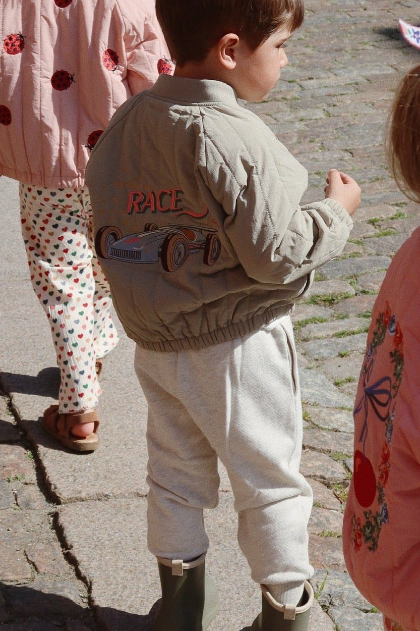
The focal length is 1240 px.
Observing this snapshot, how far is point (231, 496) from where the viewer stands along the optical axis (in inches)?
126

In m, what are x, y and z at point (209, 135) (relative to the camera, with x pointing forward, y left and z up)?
(2.18, 0.00, 0.32)

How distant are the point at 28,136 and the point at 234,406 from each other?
1150 millimetres

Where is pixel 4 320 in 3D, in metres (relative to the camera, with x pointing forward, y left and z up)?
(4.09, 0.67, -0.01)

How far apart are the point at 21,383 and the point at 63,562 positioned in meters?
0.91

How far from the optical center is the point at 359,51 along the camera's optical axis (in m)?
7.30

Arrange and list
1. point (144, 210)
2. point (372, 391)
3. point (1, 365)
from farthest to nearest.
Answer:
point (1, 365) > point (144, 210) > point (372, 391)

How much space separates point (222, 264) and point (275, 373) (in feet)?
0.87

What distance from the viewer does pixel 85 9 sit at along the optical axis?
309 cm

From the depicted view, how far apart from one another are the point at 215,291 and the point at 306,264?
0.58 ft

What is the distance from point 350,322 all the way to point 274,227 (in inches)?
87.2

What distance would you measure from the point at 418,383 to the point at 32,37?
1.86 meters

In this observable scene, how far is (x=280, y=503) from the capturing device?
8.08ft

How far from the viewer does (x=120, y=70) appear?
123 inches

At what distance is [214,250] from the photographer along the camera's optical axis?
89.4 inches

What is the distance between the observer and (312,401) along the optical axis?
380 centimetres

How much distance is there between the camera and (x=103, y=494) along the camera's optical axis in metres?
3.20

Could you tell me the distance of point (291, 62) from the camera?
713 centimetres

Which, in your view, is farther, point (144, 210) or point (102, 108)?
point (102, 108)

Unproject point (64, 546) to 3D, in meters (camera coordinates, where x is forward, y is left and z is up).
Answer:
(3.00, 0.35, -0.55)

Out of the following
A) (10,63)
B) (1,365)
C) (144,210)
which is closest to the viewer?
(144,210)

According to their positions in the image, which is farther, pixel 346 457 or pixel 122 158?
pixel 346 457
